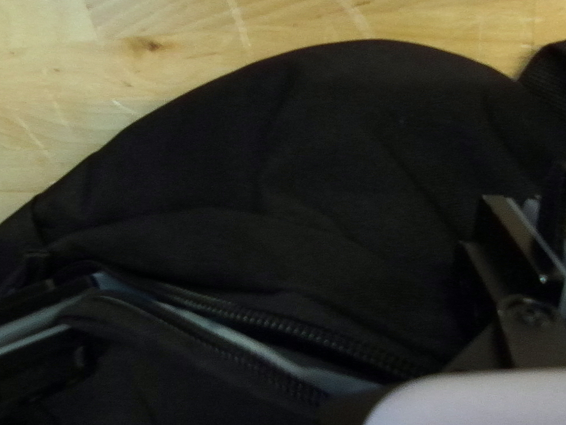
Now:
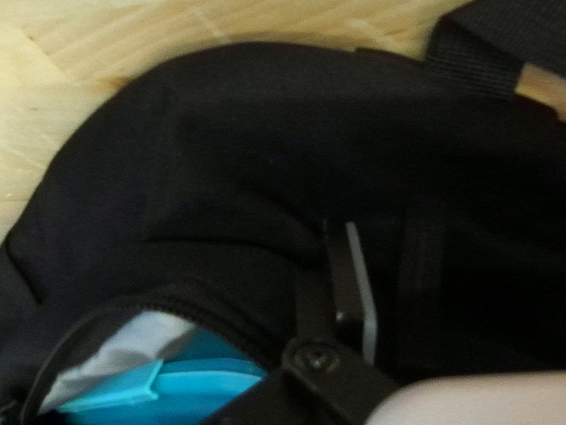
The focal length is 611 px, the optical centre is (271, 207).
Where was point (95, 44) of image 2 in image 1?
[130, 0]
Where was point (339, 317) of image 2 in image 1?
on the gripper
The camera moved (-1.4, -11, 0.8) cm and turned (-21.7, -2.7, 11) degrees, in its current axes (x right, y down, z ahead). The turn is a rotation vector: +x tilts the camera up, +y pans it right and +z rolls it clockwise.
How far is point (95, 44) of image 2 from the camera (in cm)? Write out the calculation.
In image 1: (130, 0)
Lens distortion: small
Without the rotation = (130, 0) rotated by (21.7, 2.7, -11) degrees = (62, -267)
Shift in y = -267 − 44 = -311 px
Pixels from centre = -267 − 207 = -474 px
Depth = (focal length × move down − pixels from centre × move ahead) / shift = (611 × (-11) − (-474) × 0.8) / (-311) = (-6721 − (-379.2)) / (-311) = -6341.8 / (-311) = 20.4 cm
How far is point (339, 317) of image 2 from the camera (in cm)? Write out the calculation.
In image 1: it moves with the camera, so can't triangulate
Depth ≈ 11.2 cm
